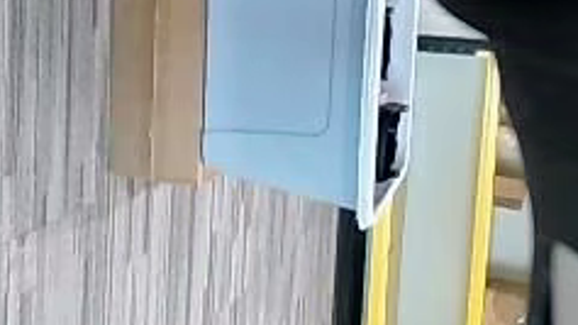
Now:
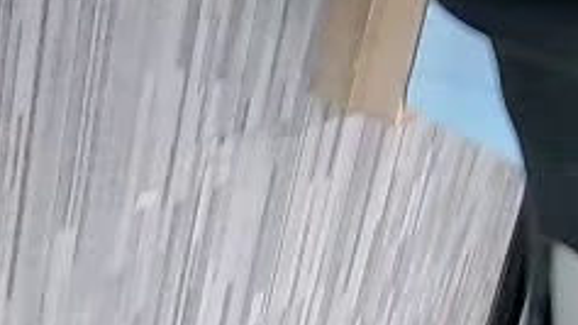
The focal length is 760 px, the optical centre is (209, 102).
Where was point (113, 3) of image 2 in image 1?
out of view
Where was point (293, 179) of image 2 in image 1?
[108, 267]
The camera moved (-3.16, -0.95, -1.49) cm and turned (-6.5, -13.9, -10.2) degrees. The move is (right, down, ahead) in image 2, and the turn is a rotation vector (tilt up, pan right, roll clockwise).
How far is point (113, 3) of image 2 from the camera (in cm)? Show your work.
Same point in image 1: out of view, so can't triangulate
Depth: about 80.1 cm
